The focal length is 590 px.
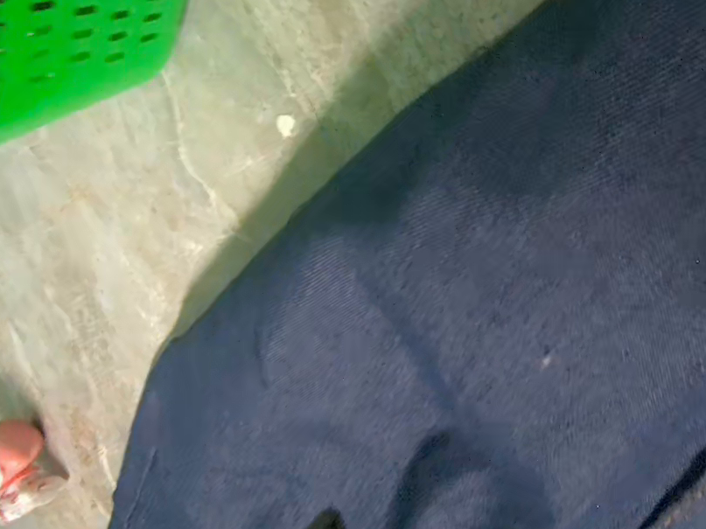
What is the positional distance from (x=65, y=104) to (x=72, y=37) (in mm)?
25

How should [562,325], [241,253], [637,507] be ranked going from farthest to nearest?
[241,253]
[637,507]
[562,325]

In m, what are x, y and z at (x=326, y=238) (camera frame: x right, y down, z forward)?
(-0.005, -0.007, 0.170)

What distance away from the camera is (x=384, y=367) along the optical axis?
0.20 metres

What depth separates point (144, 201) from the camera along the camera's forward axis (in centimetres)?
29.5

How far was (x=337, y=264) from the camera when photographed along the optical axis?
0.559 ft

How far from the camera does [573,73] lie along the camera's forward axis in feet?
0.35

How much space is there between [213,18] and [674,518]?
212 millimetres

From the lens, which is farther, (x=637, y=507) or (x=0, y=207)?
(x=0, y=207)

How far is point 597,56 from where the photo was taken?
103mm

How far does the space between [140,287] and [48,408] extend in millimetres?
162

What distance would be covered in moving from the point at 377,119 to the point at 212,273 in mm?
119

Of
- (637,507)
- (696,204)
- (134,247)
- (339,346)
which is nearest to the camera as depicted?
(696,204)

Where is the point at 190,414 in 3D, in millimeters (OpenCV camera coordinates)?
(-69, 64, 317)

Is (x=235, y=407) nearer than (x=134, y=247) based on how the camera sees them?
Yes

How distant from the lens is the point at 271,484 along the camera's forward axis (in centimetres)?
29.9

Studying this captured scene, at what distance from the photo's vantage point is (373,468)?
24.3 cm

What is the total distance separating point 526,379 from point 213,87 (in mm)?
158

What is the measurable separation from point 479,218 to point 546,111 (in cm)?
2.8

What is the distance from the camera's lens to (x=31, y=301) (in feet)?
1.32

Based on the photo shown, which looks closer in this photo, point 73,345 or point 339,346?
point 339,346

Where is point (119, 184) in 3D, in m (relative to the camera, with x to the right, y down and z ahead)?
(-0.097, -0.035, 0.303)

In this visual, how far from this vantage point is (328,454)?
0.26 meters
